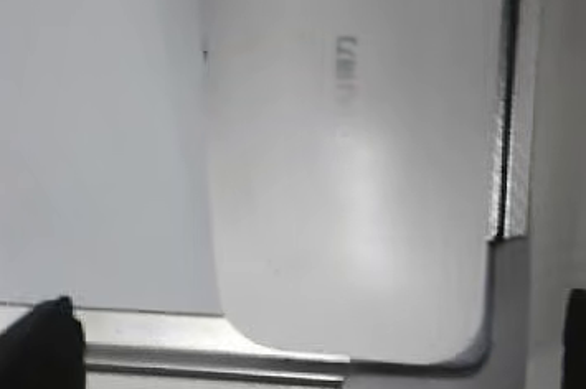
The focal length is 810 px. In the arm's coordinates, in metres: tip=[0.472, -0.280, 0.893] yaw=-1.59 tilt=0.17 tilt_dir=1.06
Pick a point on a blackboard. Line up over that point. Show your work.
Blackboard: at (10, 112)
Where the gripper would land: (355, 204)
Gap right in the picture ≈ -0.095 m
Gap up in the picture ≈ 0.008 m
Picture right, in the arm's axes = (cos(yaw), sin(yaw)) = (cos(-1.59), sin(-1.59)) = (-0.019, -1.000)
Picture up, in the arm's axes = (-sin(yaw), cos(yaw)) = (1.000, -0.019)
Move = gap right × picture right + gap up × picture up = -0.095 × (-0.019, -1.000) + 0.008 × (1.000, -0.019) = (0.010, 0.095) m
Goal = tip + move = (0.472, -0.280) + (0.010, 0.095) = (0.482, -0.185) m
Length of the move = √(0.010² + 0.095²) = 0.096 m
Lined up before moving (within 0.02 m)? 0.096 ≥ 0.02, so no
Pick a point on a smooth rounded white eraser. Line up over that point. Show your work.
Smooth rounded white eraser: at (349, 94)
Where the gripper would land: (355, 204)
Gap right in the picture ≈ -0.002 m
Gap up in the picture ≈ 0.025 m
Picture right, in the arm's axes = (cos(yaw), sin(yaw)) = (cos(-1.59), sin(-1.59)) = (-0.019, -1.000)
Picture up, in the arm's axes = (-sin(yaw), cos(yaw)) = (1.000, -0.019)
Move = gap right × picture right + gap up × picture up = -0.002 × (-0.019, -1.000) + 0.025 × (1.000, -0.019) = (0.025, 0.002) m
Goal = tip + move = (0.472, -0.280) + (0.025, 0.002) = (0.497, -0.278) m
Length of the move = √(0.025² + 0.002²) = 0.025 m
Lined up before moving (within 0.02 m)? 0.025 ≥ 0.02, so no
